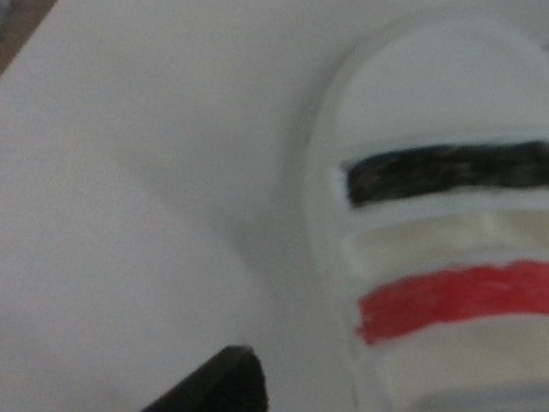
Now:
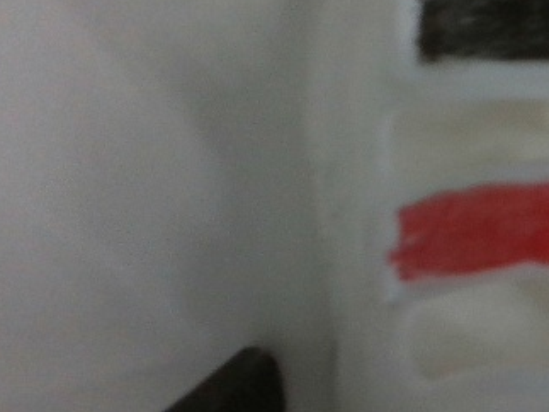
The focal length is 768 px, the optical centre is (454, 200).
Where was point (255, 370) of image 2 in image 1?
on the gripper
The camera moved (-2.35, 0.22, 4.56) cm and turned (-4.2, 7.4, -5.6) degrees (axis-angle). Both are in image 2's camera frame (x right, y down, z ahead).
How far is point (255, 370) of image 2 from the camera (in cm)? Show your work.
Match in image 1: it moves with the camera, so can't triangulate
Depth by eye ≈ 10.5 cm
